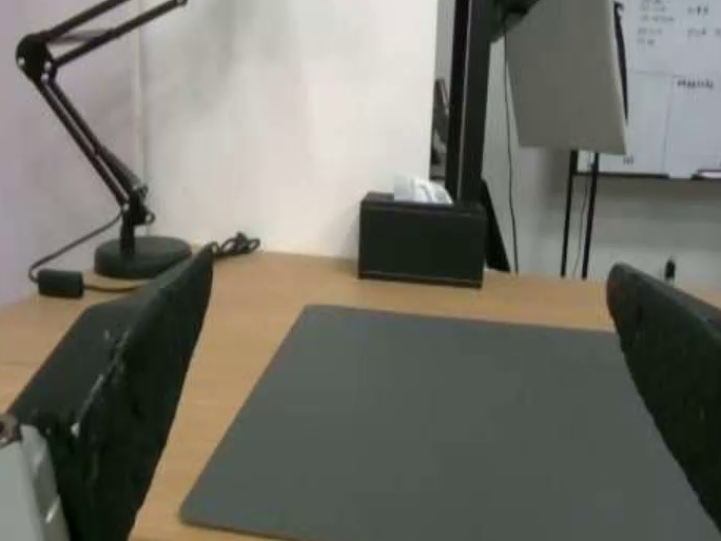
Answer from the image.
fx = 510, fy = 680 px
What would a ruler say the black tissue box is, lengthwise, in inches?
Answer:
8.0
